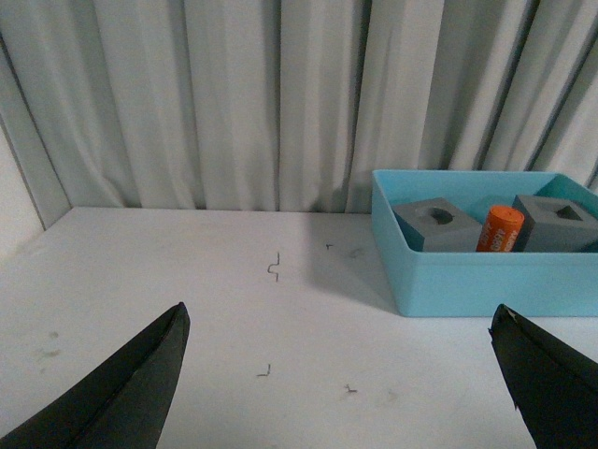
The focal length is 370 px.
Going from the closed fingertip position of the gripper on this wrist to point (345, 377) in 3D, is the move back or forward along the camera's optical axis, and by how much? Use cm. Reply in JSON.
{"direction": "forward", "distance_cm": 29.1}

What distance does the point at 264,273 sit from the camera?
1.766ft

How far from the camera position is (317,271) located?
0.544m

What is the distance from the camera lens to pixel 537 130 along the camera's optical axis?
592 millimetres

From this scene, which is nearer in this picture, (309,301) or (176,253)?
(309,301)

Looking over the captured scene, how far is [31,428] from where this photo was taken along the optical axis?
0.060 metres

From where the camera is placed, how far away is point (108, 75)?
0.542 m

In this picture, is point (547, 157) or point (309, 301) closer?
point (309, 301)

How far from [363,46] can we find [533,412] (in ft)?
1.786

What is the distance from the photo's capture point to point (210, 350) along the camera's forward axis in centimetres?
42.1

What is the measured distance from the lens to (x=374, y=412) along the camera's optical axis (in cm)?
35.9

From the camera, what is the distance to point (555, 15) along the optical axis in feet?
1.614

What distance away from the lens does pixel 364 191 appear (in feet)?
2.143

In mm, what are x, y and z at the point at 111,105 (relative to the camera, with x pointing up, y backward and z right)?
(197, -585, -296)

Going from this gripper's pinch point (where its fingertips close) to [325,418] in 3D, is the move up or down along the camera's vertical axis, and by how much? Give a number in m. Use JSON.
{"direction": "down", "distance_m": 0.158}

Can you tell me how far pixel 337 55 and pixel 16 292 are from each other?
1.807 feet

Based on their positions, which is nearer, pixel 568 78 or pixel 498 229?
pixel 498 229

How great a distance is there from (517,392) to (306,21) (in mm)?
518

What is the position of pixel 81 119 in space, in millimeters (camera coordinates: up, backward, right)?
(177, -590, -346)

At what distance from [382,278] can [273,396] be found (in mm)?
238

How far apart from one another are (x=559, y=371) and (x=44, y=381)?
0.459 m

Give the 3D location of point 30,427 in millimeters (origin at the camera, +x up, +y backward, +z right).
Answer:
(-32, -61, -44)

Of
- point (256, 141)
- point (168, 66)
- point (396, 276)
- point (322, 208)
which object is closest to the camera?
point (396, 276)

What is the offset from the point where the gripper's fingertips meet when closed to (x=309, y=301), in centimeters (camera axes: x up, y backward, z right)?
(-7.2, -38.9, 0.6)

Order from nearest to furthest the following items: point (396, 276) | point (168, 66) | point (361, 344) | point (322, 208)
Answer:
1. point (361, 344)
2. point (396, 276)
3. point (168, 66)
4. point (322, 208)

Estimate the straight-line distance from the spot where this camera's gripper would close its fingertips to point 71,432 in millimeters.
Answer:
63

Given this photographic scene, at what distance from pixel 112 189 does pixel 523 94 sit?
69.9 centimetres
